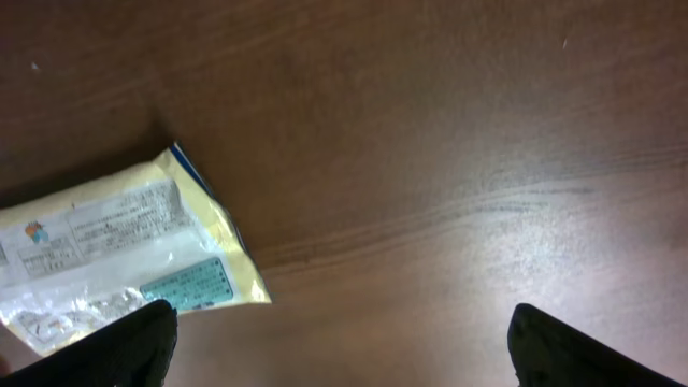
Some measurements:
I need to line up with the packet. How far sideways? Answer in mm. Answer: 152 millimetres to the left
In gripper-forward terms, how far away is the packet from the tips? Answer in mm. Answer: Approximately 132 millimetres
